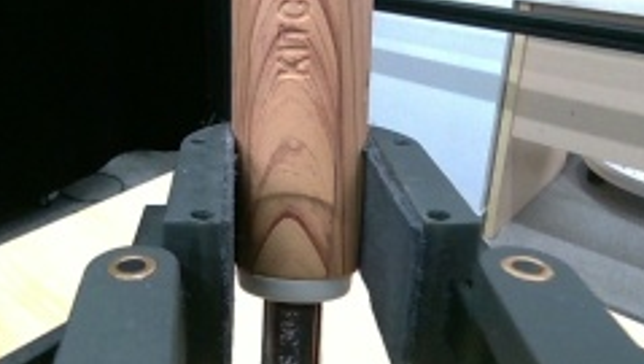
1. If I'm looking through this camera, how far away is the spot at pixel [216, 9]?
1.57 metres
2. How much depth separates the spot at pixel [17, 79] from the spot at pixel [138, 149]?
0.43 metres
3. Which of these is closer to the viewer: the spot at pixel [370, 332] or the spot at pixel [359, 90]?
the spot at pixel [359, 90]
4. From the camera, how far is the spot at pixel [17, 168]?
1.53 metres
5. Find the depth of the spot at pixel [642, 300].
1.52 metres
